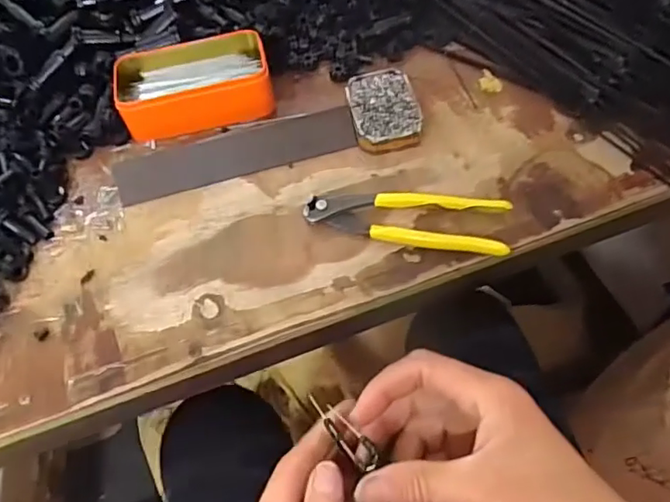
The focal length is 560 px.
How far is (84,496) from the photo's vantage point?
1057 mm

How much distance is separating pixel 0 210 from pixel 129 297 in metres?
0.14

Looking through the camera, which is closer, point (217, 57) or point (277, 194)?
point (277, 194)

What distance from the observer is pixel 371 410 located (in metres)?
0.29

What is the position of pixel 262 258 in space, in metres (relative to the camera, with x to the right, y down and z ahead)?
(-0.060, 0.006, 0.465)

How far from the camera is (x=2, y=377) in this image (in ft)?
1.39

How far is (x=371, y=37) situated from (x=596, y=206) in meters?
0.27

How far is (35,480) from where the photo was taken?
3.103 ft

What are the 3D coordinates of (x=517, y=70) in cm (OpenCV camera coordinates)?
(17.5, -17.3, 54.0)

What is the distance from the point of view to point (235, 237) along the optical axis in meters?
0.48

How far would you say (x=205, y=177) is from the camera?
50.7 centimetres

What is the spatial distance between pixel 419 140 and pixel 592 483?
0.33m

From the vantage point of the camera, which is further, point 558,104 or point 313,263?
point 558,104

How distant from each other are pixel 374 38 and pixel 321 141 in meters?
0.13

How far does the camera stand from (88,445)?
1.08 m

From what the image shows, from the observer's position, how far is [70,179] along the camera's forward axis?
0.53 meters

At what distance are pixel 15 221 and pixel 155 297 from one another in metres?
0.15

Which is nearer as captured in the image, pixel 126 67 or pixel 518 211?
pixel 518 211

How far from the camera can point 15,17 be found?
21.87 inches

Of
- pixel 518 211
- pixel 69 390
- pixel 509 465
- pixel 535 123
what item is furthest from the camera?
pixel 535 123

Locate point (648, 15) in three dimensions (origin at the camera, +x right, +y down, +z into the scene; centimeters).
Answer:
(28.3, -21.3, 51.0)

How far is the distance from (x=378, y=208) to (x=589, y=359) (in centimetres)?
71.8

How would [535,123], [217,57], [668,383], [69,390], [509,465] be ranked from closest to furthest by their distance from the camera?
[509,465] < [69,390] < [535,123] < [217,57] < [668,383]
